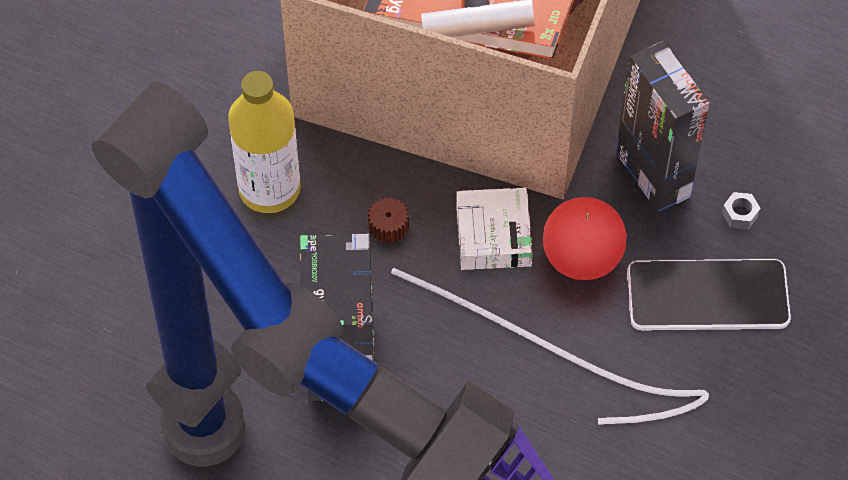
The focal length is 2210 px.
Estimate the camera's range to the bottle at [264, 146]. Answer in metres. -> Roughly 2.2 metres from the viewpoint.
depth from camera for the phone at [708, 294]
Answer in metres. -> Close to 2.2 metres.
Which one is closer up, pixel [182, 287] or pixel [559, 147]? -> Pretty sure it's pixel [182, 287].
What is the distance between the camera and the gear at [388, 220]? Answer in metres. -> The depth is 2.2 metres.
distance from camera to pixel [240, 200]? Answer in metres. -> Its depth is about 2.3 metres.
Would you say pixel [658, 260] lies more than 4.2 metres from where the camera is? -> no
